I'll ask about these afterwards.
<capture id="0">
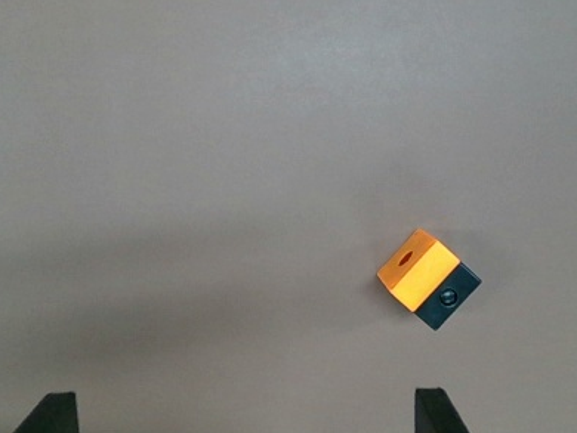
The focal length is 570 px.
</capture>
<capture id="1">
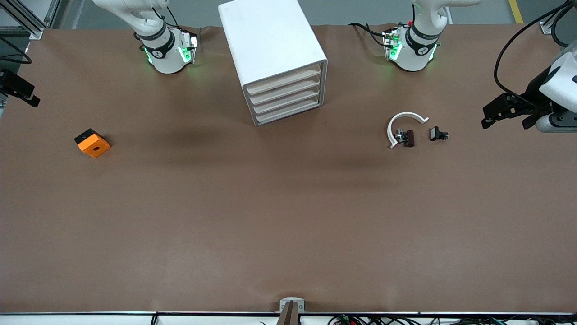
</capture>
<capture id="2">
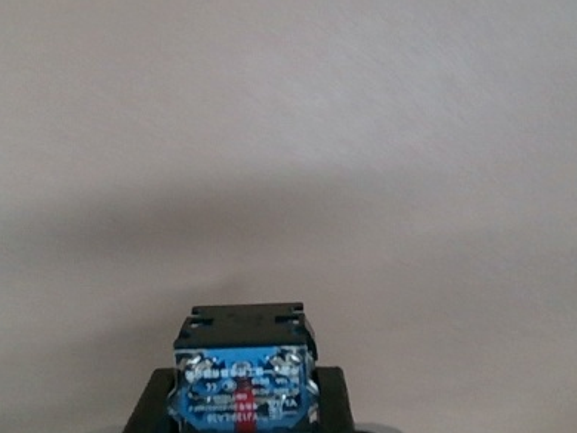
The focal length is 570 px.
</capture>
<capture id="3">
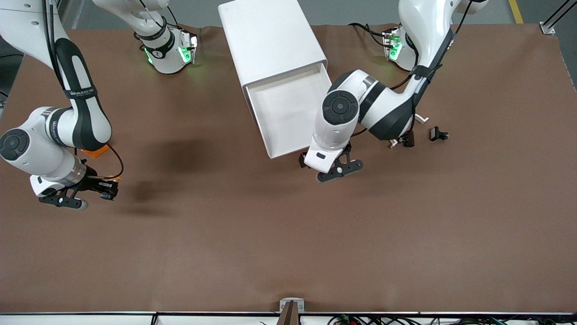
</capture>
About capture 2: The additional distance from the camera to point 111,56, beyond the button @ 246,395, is 10 cm.
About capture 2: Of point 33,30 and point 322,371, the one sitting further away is point 33,30.
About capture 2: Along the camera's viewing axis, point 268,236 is 25 cm out.
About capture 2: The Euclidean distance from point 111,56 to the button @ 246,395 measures 16 cm.
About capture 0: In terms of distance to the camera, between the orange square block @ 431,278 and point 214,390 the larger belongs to point 214,390.
